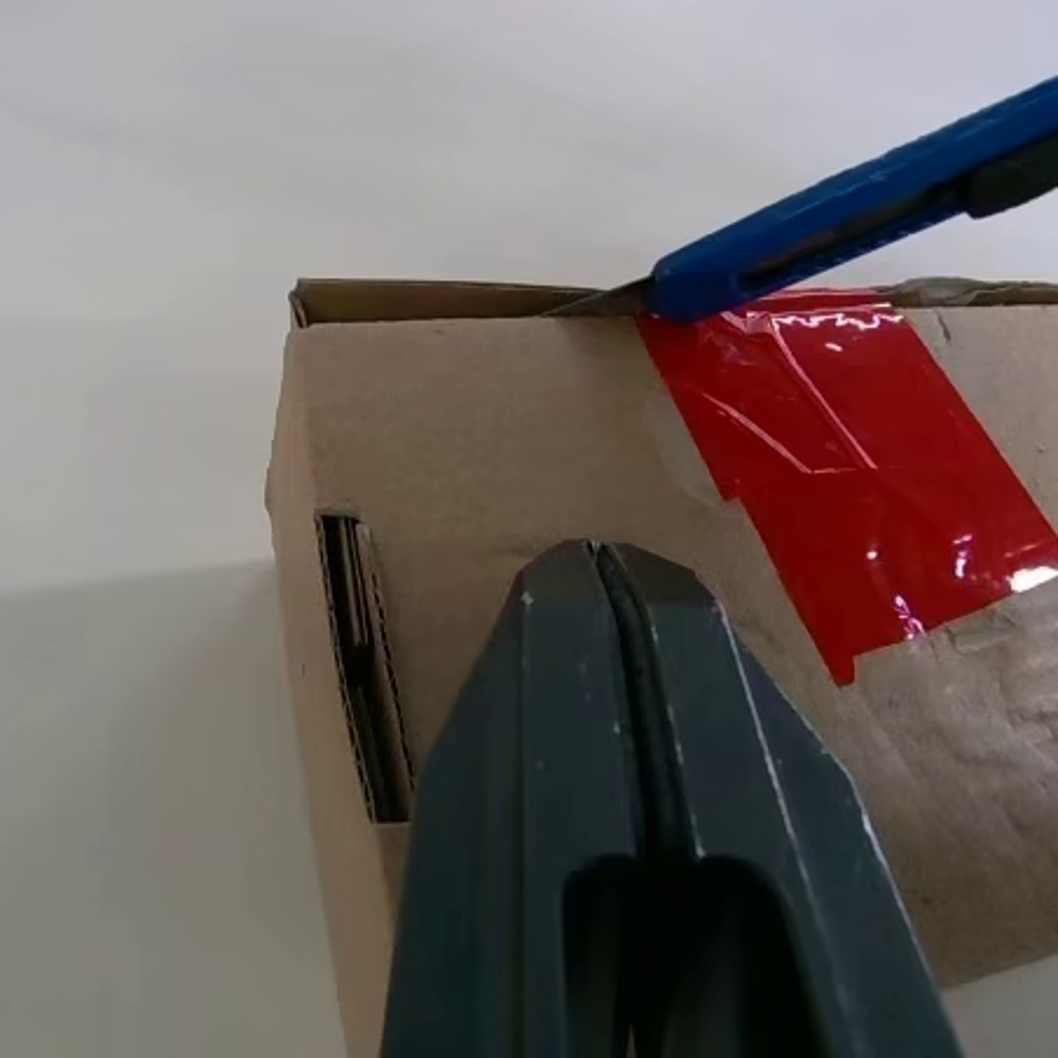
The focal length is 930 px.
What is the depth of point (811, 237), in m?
0.12
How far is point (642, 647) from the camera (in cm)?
7.8
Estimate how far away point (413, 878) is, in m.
0.06
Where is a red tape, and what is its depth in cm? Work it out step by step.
Position in the image: (895, 520)
Endpoints: (760, 302), (952, 618)
Size in the image = sqrt((952 - 760)**2 + (618 - 302)**2) = 370 px
Physical size ~ 4.9 cm
Distance = focal length * physical size / size in the image = 930 * 4.9 / 370 = 12.3 cm
